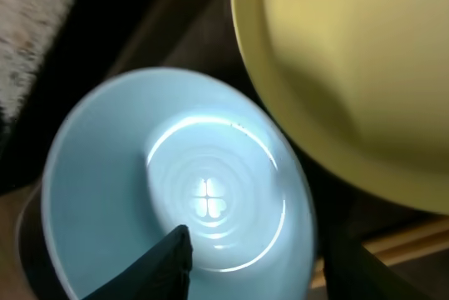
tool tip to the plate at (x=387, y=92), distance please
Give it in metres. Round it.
0.09

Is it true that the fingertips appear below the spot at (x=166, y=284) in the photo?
no

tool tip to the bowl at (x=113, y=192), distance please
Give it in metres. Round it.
0.09

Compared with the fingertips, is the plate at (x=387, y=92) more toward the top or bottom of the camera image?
top

